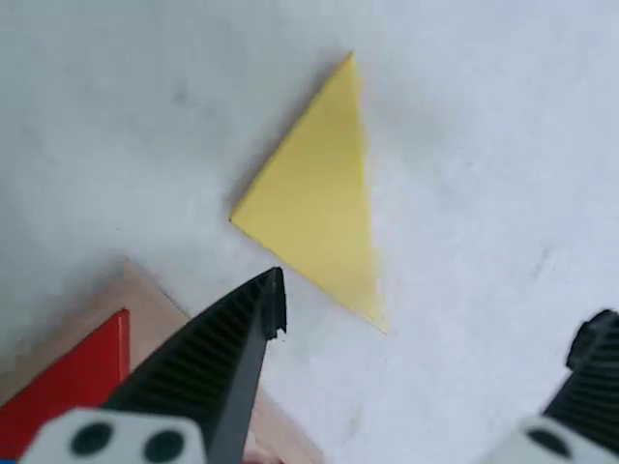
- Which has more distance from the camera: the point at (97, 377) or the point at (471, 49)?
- The point at (97, 377).
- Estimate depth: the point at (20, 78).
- Approximately 147 mm.
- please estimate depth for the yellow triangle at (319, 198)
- Approximately 161 mm.
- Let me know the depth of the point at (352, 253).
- Approximately 168 mm.
